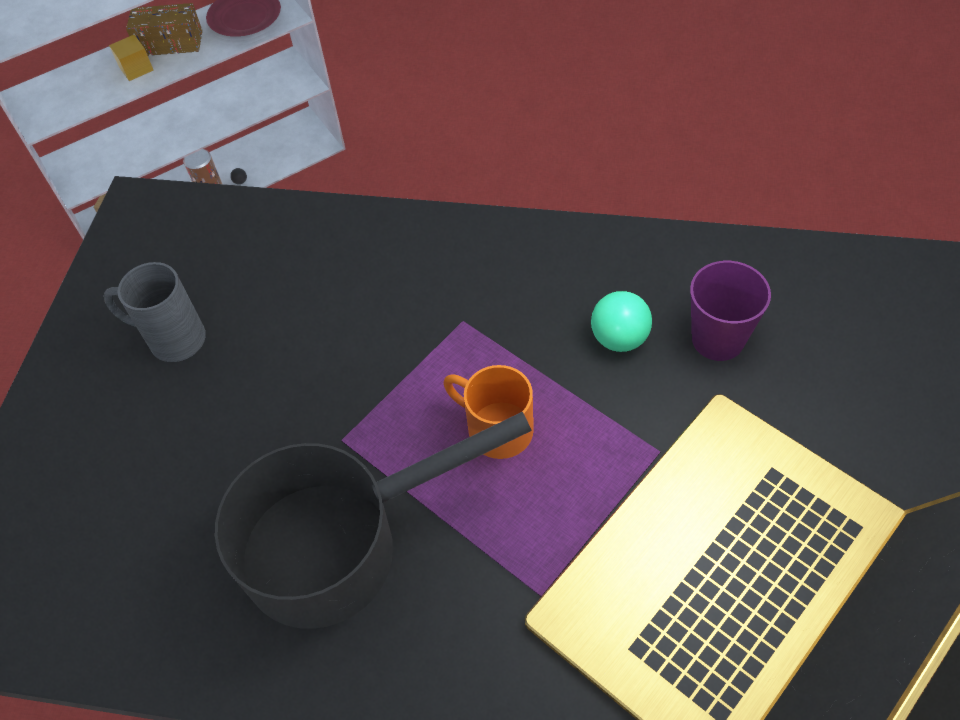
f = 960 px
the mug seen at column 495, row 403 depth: 113.0 centimeters
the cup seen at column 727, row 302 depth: 115.8 centimeters
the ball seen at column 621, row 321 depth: 111.3 centimeters
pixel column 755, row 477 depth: 105.3 centimeters
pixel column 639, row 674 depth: 94.4 centimeters
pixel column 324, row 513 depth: 106.8 centimeters
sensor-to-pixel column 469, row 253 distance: 126.7 centimeters
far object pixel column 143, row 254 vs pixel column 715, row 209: Pixel column 715, row 209
